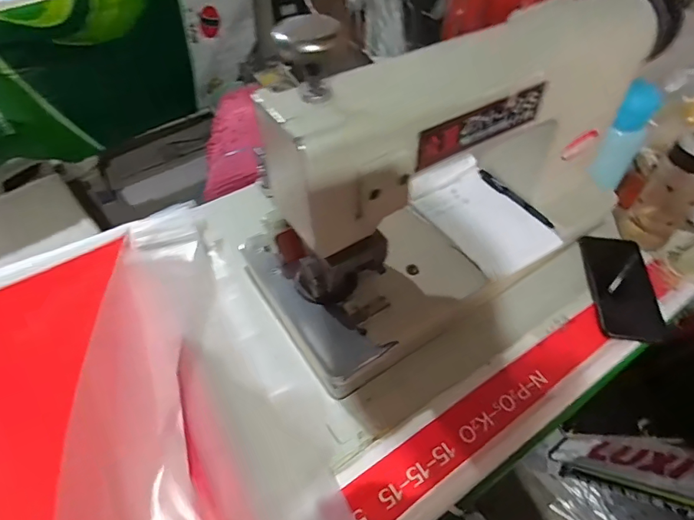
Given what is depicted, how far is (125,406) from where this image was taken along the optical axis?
1.287ft

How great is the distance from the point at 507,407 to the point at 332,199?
307mm

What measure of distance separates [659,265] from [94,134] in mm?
1718

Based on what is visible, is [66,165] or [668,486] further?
[66,165]

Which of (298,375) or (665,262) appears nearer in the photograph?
(298,375)

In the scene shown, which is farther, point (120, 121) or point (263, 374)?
point (120, 121)

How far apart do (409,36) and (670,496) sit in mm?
1341

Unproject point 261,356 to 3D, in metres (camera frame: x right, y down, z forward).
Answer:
(-0.101, 0.115, 0.534)

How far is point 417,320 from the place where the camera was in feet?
1.690

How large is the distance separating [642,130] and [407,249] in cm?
36.9

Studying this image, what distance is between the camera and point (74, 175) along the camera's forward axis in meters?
1.620

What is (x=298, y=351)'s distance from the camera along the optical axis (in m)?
0.544

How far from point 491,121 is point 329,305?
10.32 inches

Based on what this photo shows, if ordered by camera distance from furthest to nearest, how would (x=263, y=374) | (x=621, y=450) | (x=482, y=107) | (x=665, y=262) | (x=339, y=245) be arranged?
(x=621, y=450) → (x=665, y=262) → (x=263, y=374) → (x=339, y=245) → (x=482, y=107)

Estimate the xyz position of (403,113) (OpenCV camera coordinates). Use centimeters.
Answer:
(4.7, -12.2, 36.8)

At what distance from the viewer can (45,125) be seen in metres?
1.403

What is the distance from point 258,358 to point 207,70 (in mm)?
1331

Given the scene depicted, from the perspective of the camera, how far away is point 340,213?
0.400m

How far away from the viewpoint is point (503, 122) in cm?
43.8

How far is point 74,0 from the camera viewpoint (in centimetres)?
120.4

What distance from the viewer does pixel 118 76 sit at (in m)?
1.530

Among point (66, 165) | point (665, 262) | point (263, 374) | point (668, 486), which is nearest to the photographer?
point (263, 374)

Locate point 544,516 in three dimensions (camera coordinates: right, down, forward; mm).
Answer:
(446, 578, 982)
